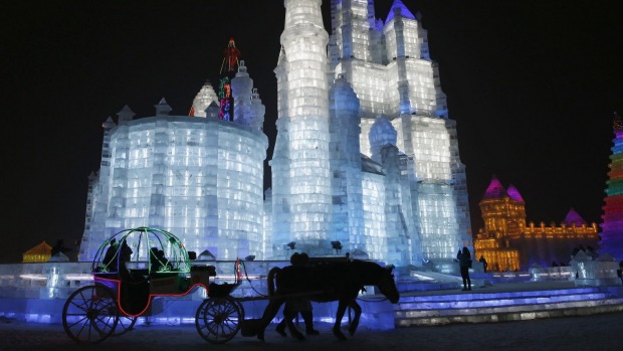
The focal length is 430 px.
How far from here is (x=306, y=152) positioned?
27641mm

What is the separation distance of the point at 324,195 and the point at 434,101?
2815 centimetres

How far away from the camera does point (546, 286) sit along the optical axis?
1920 centimetres

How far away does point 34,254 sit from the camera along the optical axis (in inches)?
1921

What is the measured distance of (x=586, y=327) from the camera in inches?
401

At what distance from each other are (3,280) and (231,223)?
43.5ft

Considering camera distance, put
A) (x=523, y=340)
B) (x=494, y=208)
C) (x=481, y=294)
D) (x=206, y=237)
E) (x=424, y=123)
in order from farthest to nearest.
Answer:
(x=494, y=208) > (x=424, y=123) > (x=206, y=237) > (x=481, y=294) > (x=523, y=340)

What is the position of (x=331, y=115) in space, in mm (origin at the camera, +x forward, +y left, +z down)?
(31766, -1450, -4463)

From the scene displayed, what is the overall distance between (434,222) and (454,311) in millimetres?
34099

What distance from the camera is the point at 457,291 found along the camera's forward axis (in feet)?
60.8

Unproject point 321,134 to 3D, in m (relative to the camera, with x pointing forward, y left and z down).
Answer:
(28.06, -0.62, -2.69)

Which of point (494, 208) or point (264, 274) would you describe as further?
point (494, 208)

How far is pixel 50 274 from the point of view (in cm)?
1361

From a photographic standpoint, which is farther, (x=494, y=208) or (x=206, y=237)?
(x=494, y=208)

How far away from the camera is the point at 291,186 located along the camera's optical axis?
1087 inches

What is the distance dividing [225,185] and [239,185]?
104 centimetres

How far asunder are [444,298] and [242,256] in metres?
15.4

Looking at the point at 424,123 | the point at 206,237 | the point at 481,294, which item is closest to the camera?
the point at 481,294

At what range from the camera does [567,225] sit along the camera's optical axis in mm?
70312

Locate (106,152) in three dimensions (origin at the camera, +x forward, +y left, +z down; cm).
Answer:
(2980, 1427, -160)

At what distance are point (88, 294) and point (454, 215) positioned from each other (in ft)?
133

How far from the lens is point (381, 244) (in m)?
36.0

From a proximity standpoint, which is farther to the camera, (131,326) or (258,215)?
(258,215)
